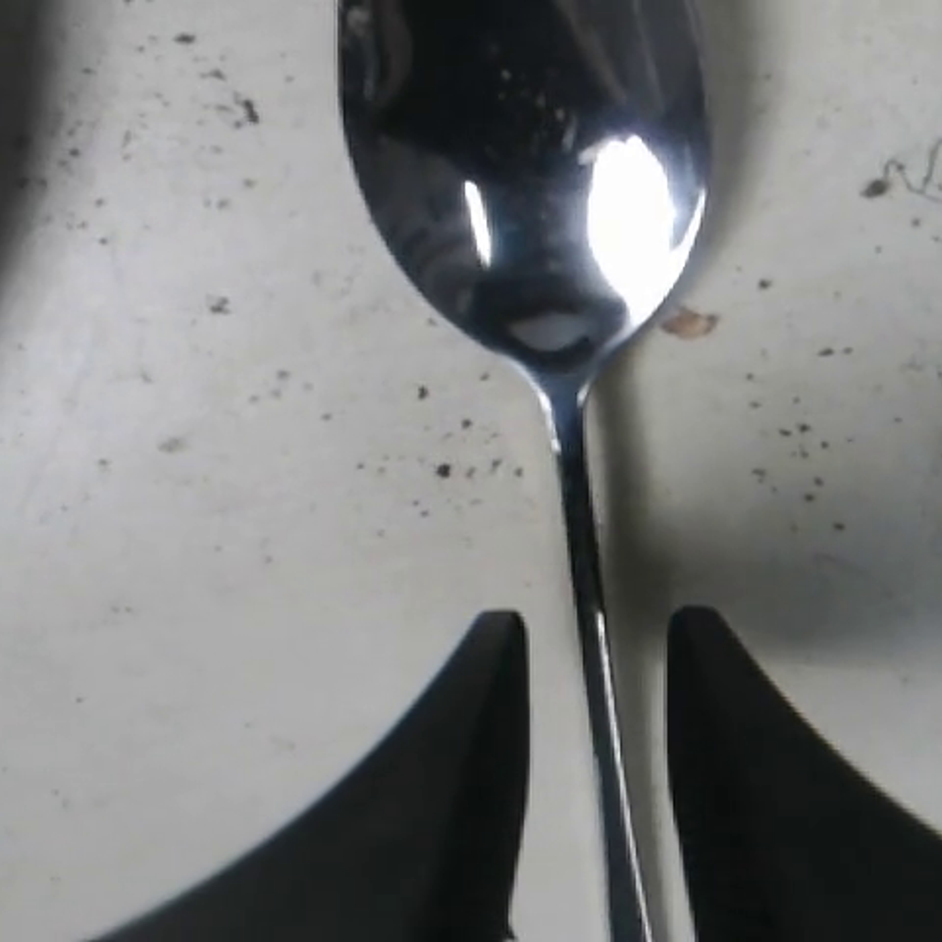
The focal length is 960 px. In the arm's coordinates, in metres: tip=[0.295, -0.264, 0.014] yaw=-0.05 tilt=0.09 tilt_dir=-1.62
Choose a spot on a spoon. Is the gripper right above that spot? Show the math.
Spoon: pixel (530, 138)
Where the gripper would land: (597, 621)
Gap right in the image ≈ -0.007 m
Gap up in the image ≈ 0.064 m
Image right, in the arm's axes = (cos(yaw), sin(yaw)) = (cos(-0.05), sin(-0.05)) = (0.999, -0.050)
Image up, in the arm's axes = (-sin(yaw), cos(yaw)) = (0.050, 0.999)
Move = gap right · image right + gap up · image up = -0.007 · (0.999, -0.050) + 0.064 · (0.050, 0.999) = (-0.004, 0.064) m
New position = tip + move = (0.295, -0.264) + (-0.004, 0.064) = (0.291, -0.200) m
Length of the move = √((-0.004)² + 0.064²) = 0.064 m
Lined up (within 0.02 m)? 0.064 ≥ 0.02, so no
